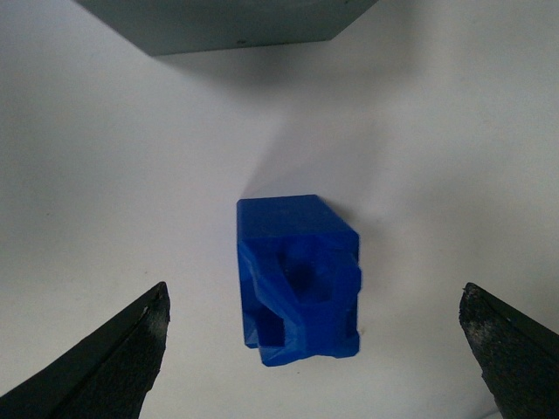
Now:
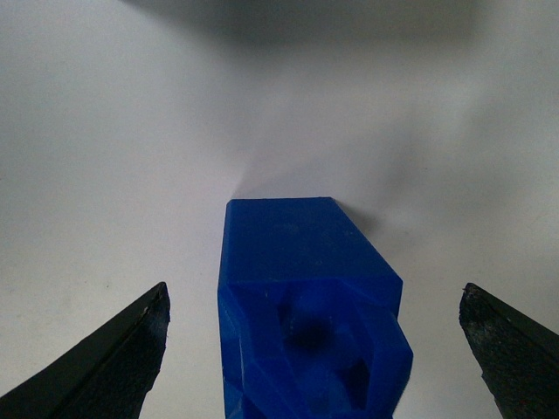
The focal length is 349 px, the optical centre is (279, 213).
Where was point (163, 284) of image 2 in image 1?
on the gripper
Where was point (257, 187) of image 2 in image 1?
[259, 189]
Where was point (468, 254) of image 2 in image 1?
[429, 236]
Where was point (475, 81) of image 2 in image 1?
[418, 102]
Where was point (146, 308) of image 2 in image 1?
on the gripper
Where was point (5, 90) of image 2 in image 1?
[76, 126]
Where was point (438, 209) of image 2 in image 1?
[401, 201]
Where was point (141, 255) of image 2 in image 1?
[172, 246]
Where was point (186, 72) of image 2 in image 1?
[204, 106]
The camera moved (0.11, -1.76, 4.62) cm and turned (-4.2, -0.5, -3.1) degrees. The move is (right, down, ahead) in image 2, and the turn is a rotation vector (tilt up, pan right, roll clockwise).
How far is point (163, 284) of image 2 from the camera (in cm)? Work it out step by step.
In image 1: it moves with the camera, so can't triangulate
Depth: about 9.9 cm
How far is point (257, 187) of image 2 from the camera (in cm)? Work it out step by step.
In image 1: (259, 189)
Lens distortion: small
Corrected for the turn = (259, 189) rotated by (4.2, 0.5, 3.1) degrees = (264, 162)
Disparity in y = 162 - 187 = -25 px
Pixels from centre = 162 - 213 = -51 px
Depth = (focal length * move down - pixels from centre * move ahead) / disparity = (349 * (-1.76) - (-51) * 4.62) / (-25) = (-614.24 - (-235.62)) / (-25) = -378.62 / (-25) = 15.1 cm
